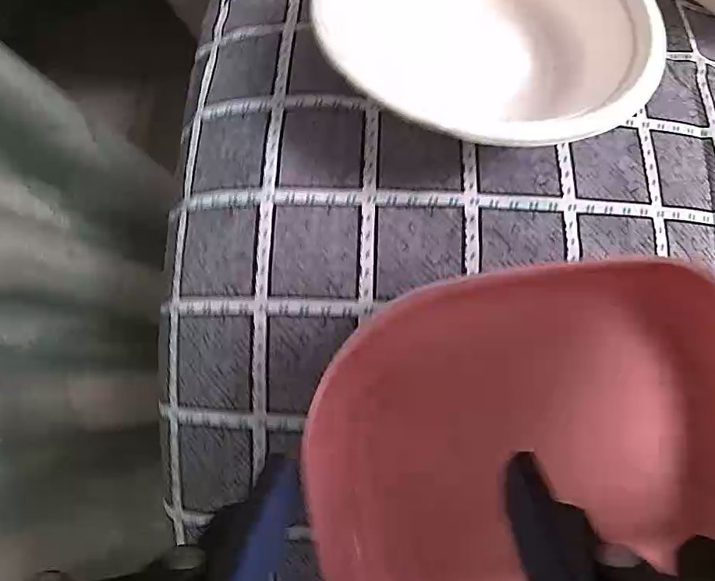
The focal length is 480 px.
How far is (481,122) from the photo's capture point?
0.493ft

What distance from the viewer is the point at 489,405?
0.17m

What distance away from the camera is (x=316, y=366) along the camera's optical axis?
18.2 cm

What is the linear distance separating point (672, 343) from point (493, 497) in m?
0.09

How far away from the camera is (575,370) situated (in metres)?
0.16

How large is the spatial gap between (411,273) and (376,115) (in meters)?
0.07

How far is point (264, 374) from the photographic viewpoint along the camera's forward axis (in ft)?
0.61

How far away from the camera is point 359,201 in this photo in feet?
0.62

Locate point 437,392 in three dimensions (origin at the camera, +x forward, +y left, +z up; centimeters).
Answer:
(16.7, -2.8, -3.6)

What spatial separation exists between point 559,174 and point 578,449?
0.11 meters

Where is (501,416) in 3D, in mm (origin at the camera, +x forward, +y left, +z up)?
(164, -52, -45)

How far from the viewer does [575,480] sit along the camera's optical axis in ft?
0.51

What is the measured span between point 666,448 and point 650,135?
138mm

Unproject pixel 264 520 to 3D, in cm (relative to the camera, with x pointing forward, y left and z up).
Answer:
(9.0, 2.0, -4.7)

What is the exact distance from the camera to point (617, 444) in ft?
0.51

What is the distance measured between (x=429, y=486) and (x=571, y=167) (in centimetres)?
14.0

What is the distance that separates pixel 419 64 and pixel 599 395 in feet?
0.50

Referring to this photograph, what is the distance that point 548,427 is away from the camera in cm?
16.1
